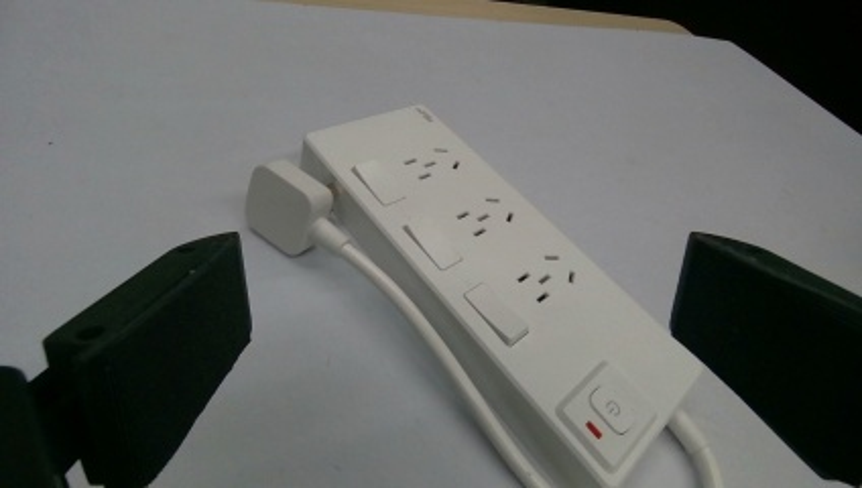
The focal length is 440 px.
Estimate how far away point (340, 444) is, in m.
0.166
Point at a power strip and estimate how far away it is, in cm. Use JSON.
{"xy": [582, 371], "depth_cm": 18.4}
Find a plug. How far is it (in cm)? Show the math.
Position in the image: (289, 200)
Endpoints: (250, 182), (316, 226)
Size in the image = sqrt((316 - 250)^2 + (226 - 182)^2) = 79 px
Real size: about 3.7 cm
Distance = focal length * real size / size in the image = 440 * 3.7 / 79 = 20.6 cm
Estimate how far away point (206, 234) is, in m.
0.208
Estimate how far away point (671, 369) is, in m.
0.196
